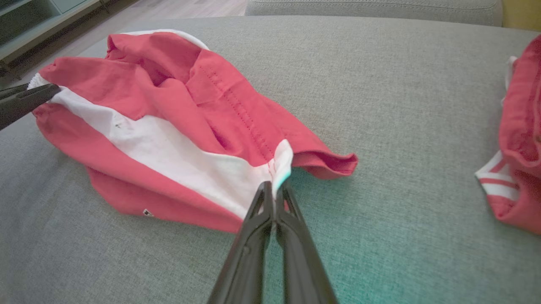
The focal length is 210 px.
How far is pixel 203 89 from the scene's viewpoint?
151mm

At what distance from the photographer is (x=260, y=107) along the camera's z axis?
138 millimetres

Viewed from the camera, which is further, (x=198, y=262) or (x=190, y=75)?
(x=190, y=75)

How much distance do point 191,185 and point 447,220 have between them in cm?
15.3

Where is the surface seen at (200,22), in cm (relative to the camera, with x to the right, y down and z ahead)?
(-12.2, -25.4, 35.5)

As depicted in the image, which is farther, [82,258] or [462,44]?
[462,44]

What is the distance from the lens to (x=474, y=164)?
5.16 inches

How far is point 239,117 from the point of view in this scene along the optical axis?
0.457ft

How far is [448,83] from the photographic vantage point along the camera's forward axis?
0.566 feet

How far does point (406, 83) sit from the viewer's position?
0.589 feet

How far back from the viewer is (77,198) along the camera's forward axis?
182 millimetres

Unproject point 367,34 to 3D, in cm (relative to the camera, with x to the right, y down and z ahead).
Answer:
(11.3, -15.9, 24.2)

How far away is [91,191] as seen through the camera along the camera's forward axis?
0.182 meters

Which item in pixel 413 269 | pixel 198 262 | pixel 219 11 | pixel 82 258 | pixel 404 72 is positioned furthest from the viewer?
pixel 219 11

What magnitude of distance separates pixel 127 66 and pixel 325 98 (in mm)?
190

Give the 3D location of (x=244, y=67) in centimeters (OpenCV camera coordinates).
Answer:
(-3.0, -11.4, 23.3)

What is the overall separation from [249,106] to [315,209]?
3.19 inches

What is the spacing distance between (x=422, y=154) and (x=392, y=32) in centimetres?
18.3

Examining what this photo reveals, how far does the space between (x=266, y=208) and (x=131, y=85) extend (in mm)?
194

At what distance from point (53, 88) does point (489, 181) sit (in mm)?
343

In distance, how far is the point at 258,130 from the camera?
0.433 feet

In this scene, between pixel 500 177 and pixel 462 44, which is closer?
pixel 500 177

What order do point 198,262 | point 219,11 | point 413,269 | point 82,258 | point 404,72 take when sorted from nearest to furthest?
point 413,269
point 198,262
point 82,258
point 404,72
point 219,11
